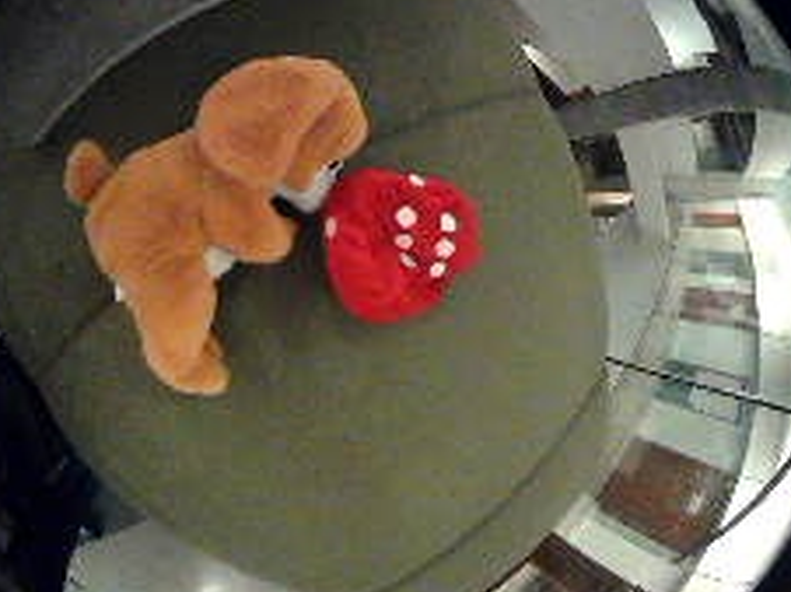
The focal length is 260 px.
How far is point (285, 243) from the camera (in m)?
0.142
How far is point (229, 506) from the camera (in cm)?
18.3
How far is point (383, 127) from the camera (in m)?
0.204
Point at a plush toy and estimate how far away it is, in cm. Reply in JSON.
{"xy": [400, 229], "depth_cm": 15.3}
